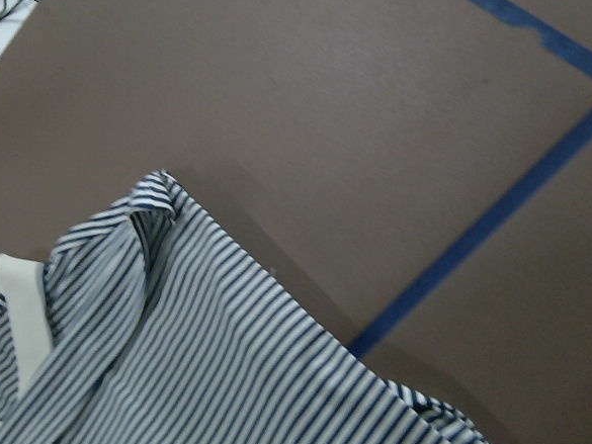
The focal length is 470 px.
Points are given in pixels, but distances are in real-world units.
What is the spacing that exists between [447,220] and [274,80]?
0.14 metres

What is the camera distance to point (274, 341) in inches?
9.66

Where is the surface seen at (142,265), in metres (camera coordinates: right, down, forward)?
(-0.097, 0.028, 0.296)

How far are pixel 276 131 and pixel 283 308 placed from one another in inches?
4.31

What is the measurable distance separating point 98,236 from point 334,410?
20.0cm

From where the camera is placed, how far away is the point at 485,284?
0.740 ft

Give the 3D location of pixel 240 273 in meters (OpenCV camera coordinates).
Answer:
(-0.031, 0.029, 0.263)

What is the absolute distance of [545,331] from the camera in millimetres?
212

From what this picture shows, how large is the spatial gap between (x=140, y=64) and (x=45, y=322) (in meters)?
0.20

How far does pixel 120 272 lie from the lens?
0.31 meters

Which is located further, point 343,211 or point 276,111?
point 276,111

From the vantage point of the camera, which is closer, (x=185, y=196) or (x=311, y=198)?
(x=311, y=198)

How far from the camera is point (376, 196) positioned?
0.26 metres

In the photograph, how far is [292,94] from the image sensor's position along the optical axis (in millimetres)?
287

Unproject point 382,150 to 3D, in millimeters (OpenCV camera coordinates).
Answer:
(47, -40, 258)

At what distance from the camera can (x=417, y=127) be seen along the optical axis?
252 mm

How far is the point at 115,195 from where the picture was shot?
0.33m

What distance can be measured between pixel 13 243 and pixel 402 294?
12.12 inches

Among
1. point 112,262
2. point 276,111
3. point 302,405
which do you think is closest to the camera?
point 302,405

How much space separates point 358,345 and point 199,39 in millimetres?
230

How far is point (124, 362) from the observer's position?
297mm

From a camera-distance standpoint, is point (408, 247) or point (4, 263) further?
point (4, 263)

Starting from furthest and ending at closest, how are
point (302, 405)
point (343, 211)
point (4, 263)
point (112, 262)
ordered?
point (4, 263) → point (112, 262) → point (343, 211) → point (302, 405)
